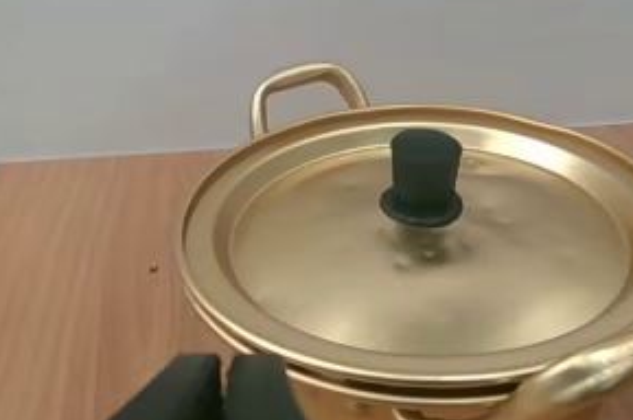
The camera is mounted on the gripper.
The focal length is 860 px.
What's the biggest dimension of the black knob, in inches? Leave out the unit.

1.2

Guess how far the black knob is from the lens. Measure in inches. Leave out the unit.

10.9

What depth would a depth sensor at the camera report for the lid, in inches? Leave out the unit.

10.6

What's the 3D distance the black knob seen at 423,197 to the lid seen at 419,246, in inches? Leave out the unit.

0.7

Determine the physical width of the black knob. Measure in inches. Leave out the unit.

0.8

